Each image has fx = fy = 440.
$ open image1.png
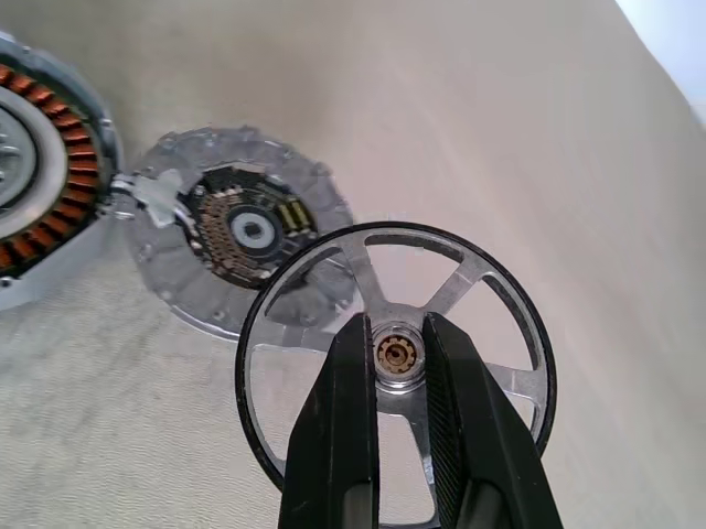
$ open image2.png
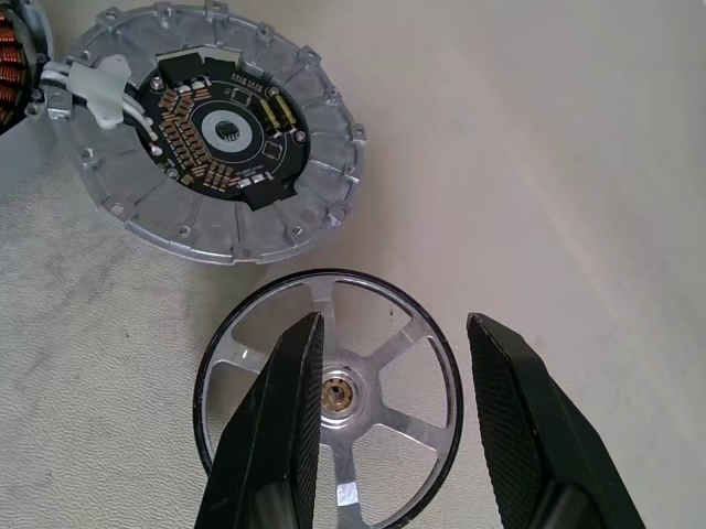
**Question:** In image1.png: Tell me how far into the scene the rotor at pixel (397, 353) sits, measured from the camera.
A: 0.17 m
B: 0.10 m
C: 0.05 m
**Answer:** B

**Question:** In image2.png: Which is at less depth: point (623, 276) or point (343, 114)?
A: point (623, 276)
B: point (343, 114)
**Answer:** B

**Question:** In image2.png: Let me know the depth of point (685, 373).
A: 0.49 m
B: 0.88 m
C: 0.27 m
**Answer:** C

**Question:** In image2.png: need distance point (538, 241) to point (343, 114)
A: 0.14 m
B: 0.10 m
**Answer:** A

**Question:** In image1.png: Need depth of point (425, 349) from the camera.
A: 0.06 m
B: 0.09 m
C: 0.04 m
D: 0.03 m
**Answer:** B

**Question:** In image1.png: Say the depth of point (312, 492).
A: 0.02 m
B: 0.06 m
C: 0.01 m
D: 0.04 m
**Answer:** B

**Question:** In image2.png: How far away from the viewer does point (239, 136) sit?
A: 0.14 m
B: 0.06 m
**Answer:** A

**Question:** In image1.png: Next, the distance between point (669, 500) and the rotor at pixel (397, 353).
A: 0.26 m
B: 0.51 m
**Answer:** A

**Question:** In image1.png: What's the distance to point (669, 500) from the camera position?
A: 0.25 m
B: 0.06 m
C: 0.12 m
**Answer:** A

